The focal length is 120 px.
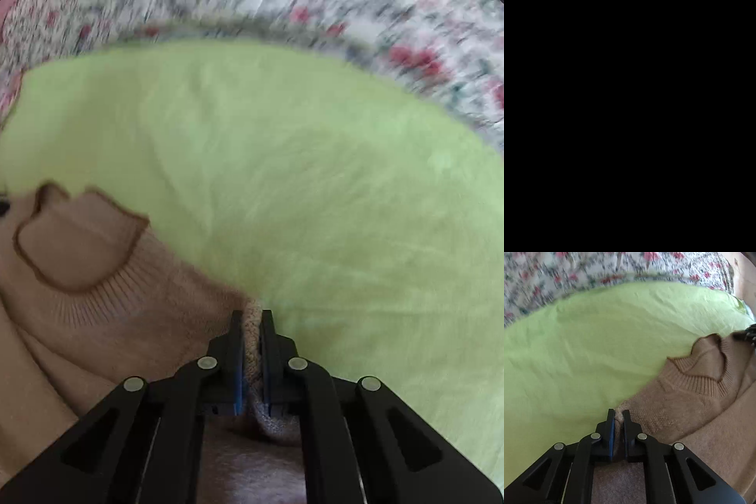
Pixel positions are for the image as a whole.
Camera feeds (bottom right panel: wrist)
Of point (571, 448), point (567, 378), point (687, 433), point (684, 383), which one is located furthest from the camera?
point (567, 378)

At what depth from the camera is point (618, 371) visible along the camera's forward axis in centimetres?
16.5

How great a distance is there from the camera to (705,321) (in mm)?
232

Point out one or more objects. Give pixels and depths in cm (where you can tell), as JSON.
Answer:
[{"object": "floral quilt", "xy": [534, 281]}, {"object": "ribbed collar", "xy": [706, 385], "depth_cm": 12.5}, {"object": "light green sheet", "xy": [574, 352], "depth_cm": 17.0}, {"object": "tan knitted sweater", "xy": [688, 407], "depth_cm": 11.7}]

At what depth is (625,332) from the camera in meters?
0.188

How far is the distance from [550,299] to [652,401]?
0.807ft

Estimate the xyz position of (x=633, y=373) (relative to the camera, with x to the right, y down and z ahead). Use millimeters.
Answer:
(5, -7, 165)

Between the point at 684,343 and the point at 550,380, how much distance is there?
0.757 ft

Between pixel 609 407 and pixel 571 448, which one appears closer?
pixel 571 448

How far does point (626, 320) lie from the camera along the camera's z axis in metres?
0.193

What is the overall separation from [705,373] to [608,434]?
134 mm

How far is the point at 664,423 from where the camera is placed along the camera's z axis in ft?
0.355

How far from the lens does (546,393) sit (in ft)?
0.469

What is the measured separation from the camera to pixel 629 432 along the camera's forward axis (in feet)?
0.263

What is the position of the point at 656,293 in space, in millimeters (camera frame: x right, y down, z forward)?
(62, -181, 210)

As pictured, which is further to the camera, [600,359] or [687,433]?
[600,359]

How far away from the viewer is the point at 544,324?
161 mm

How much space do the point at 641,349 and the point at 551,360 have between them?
145 millimetres
